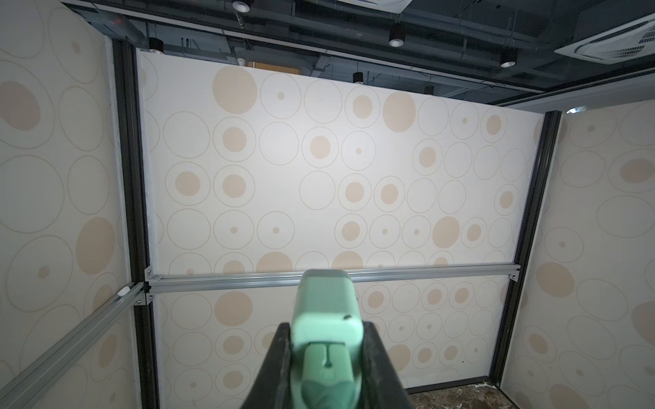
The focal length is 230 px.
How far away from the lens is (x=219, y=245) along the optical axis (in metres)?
0.624

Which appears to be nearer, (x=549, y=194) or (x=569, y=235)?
(x=569, y=235)

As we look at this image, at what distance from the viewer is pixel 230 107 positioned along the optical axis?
56.8cm

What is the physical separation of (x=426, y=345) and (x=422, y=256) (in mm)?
334

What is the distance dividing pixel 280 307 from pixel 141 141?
55.0 cm

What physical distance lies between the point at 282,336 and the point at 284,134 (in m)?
0.578

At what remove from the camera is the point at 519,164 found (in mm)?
778

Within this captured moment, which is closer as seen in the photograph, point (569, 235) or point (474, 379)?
point (569, 235)

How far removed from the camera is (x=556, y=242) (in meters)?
0.747

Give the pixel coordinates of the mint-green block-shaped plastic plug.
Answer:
[326, 301]

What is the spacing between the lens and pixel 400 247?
2.436ft

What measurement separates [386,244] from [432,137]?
336 millimetres

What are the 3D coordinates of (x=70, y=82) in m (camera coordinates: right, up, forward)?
(-0.429, 0.193, 0.386)

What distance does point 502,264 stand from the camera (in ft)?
2.691

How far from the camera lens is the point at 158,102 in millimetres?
536

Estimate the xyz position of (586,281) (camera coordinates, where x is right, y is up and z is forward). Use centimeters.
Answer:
(77.1, -21.0, 67.0)

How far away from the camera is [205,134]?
56.8 cm

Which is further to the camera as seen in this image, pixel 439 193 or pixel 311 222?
pixel 439 193
